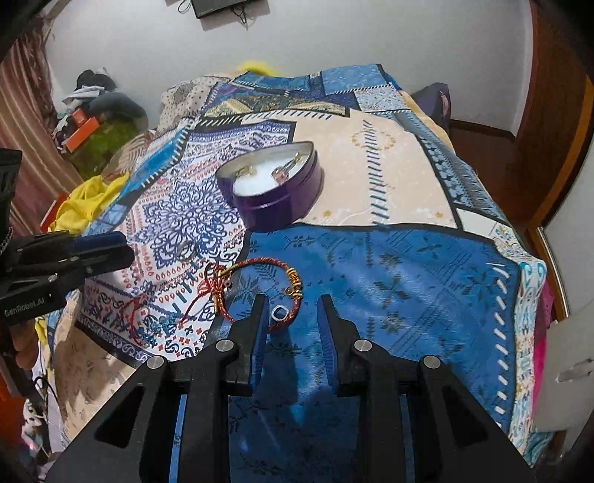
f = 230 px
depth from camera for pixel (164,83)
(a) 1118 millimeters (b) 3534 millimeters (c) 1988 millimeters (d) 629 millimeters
(a)

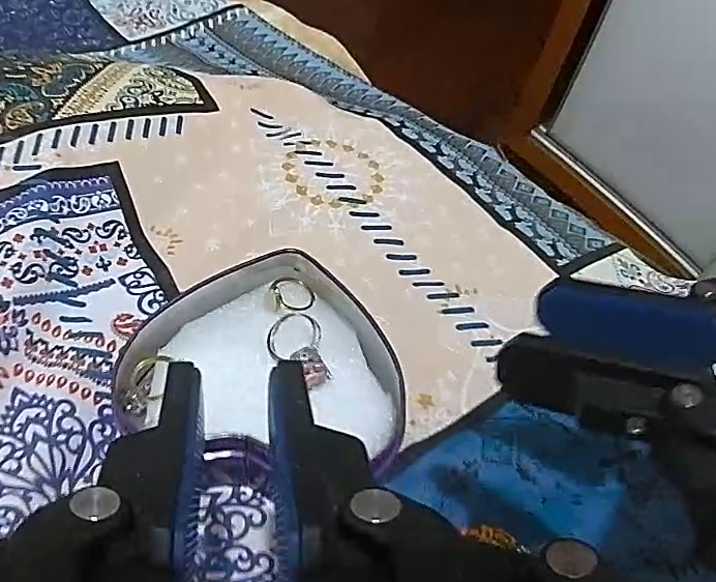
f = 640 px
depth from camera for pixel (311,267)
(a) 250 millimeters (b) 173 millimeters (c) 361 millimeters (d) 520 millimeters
(a)

